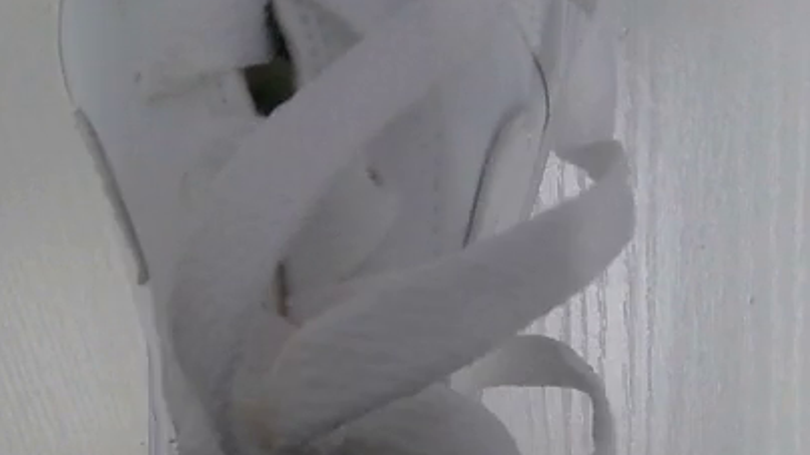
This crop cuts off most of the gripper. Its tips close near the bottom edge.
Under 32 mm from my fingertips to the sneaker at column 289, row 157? no
